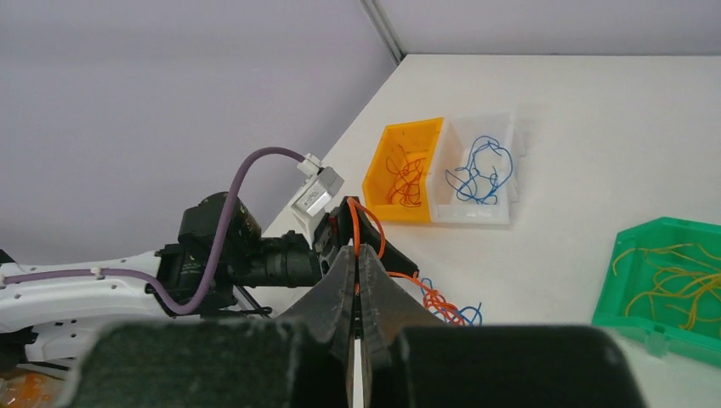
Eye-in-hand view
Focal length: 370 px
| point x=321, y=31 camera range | 85 centimeters |
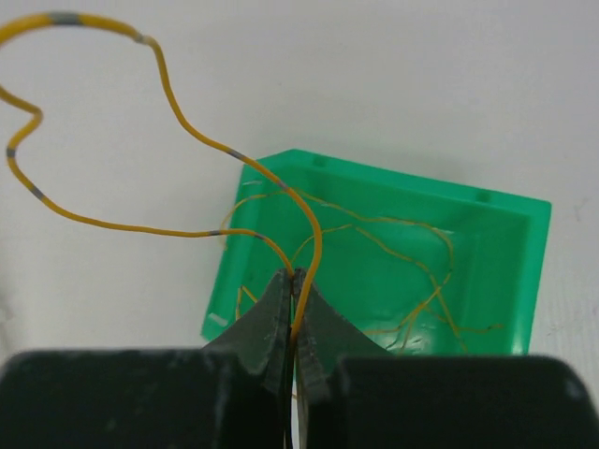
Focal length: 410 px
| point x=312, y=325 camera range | 9 centimeters |
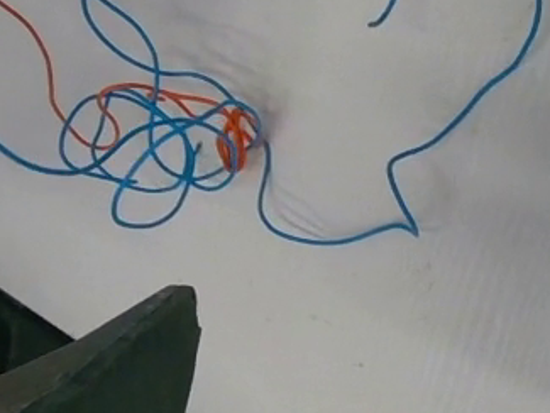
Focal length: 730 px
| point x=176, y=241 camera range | 35 centimeters |
